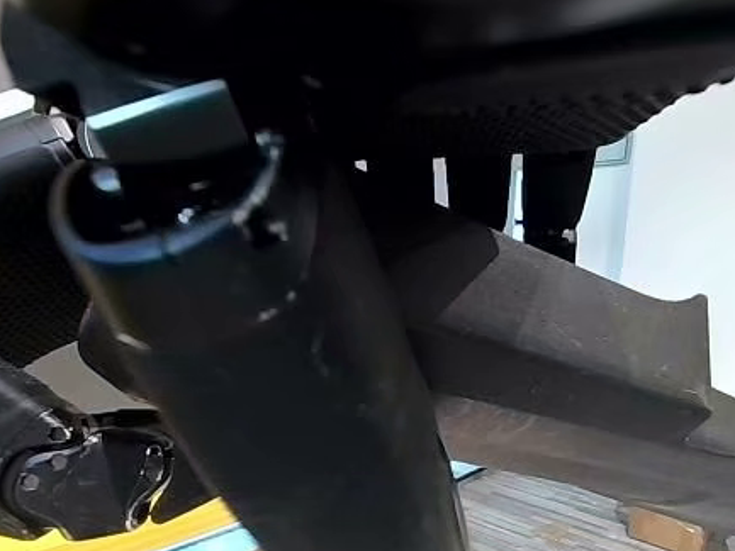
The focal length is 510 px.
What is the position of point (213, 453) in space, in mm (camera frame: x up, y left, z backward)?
(-23, 20, -68)

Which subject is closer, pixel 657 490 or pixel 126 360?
pixel 126 360

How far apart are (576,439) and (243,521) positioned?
0.187ft

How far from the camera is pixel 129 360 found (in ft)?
0.213

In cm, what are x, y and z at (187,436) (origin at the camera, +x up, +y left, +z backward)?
(-2.1, 2.3, -6.7)

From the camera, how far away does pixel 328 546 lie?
7.4 cm

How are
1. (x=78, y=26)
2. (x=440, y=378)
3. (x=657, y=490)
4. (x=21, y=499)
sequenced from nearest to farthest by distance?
1. (x=78, y=26)
2. (x=440, y=378)
3. (x=657, y=490)
4. (x=21, y=499)

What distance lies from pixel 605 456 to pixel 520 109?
2.58 inches

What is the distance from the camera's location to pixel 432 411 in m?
0.075

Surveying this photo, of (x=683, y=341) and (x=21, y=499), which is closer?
(x=683, y=341)

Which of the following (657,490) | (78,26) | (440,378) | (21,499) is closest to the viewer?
(78,26)

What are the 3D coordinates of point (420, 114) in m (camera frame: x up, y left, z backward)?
(0.019, -0.007, -0.064)

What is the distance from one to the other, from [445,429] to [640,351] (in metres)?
0.039

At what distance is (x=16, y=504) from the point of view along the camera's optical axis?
136 millimetres

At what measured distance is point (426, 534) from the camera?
76mm

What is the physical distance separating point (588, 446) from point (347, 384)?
52 millimetres

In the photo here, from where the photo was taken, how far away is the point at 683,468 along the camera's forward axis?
0.309 ft

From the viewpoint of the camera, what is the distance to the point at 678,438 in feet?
0.288

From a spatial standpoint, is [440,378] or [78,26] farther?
[440,378]

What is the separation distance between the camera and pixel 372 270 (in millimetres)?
68

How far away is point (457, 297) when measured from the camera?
7.9 centimetres
